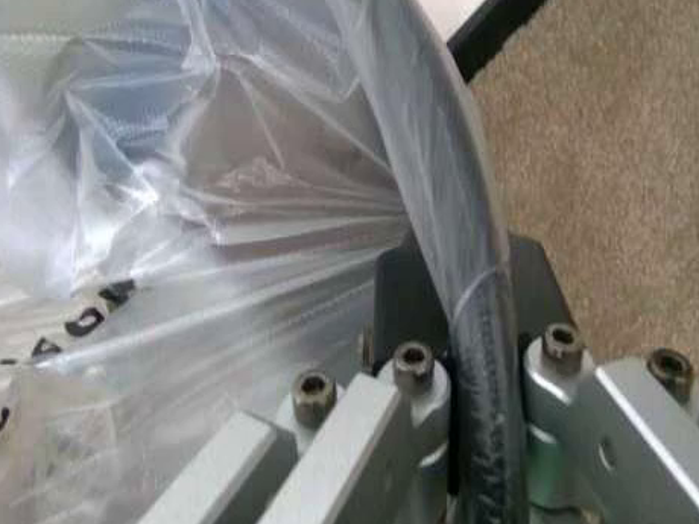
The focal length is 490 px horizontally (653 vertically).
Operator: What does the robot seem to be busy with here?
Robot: Handling a clear plastic bag
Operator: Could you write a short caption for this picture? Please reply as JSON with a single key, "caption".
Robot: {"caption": "Metal gripper fingers beside crinkled clear plastic, with a speckled brown surface to the right"}
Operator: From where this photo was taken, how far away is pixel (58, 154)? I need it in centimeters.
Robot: 14.4 centimeters
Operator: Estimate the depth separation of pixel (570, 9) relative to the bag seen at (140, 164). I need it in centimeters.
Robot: 30.4 centimeters
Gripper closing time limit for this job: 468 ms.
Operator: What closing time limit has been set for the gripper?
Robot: 468 ms
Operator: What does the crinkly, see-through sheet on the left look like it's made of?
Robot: It looks like thin, clear plastic.
